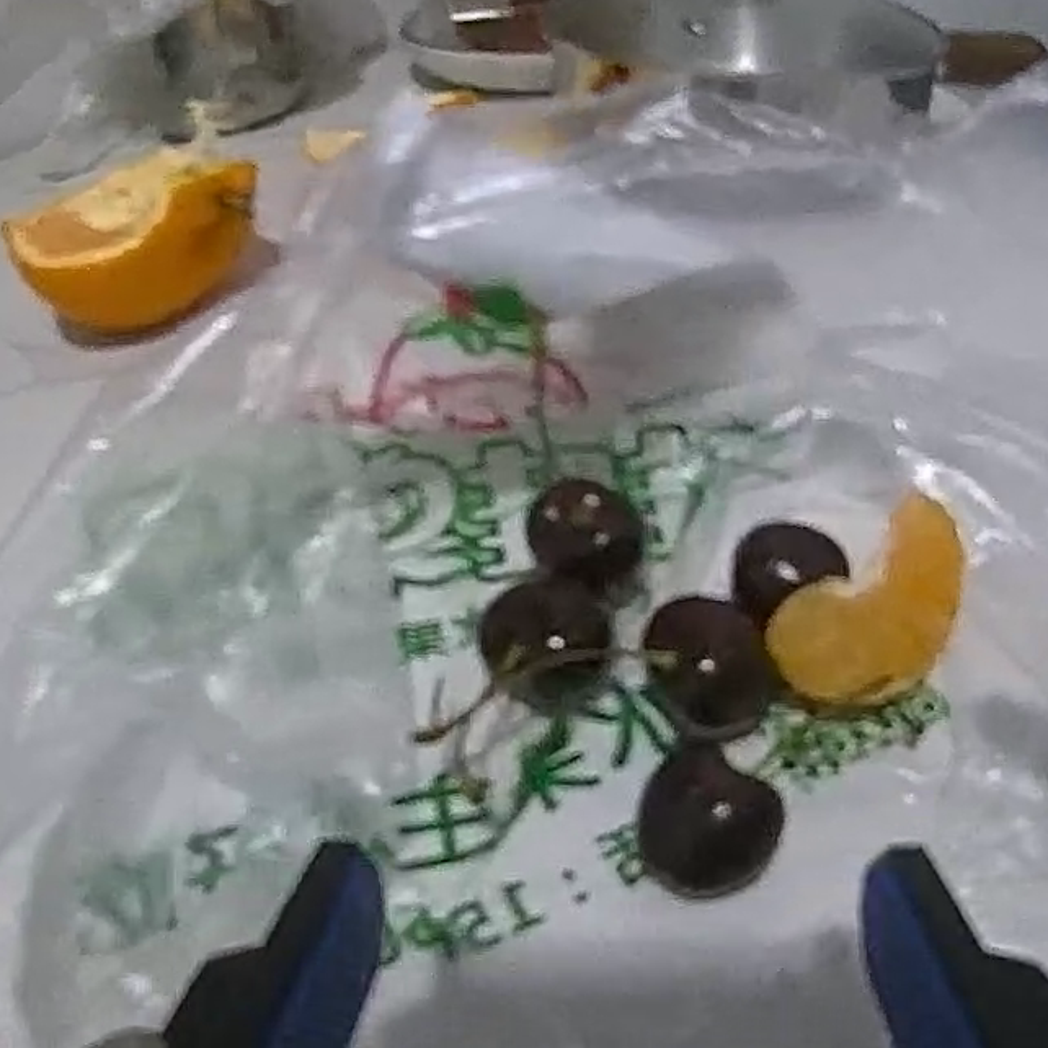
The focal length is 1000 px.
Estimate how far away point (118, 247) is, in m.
0.28
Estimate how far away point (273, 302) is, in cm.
18.5
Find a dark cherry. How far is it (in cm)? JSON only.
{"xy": [706, 818], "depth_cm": 17.2}
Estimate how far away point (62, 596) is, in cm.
17.7
